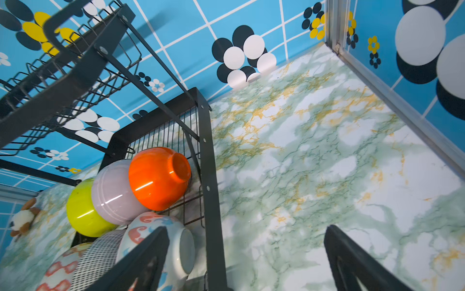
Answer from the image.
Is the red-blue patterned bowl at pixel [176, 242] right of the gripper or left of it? Left
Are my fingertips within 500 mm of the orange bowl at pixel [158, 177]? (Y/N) Y
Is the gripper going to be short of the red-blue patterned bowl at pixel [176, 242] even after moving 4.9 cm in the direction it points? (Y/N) Y
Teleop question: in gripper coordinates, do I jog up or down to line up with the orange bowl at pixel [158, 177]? Down
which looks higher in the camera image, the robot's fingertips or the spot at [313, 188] The spot at [313, 188]
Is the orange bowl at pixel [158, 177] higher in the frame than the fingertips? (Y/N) Y
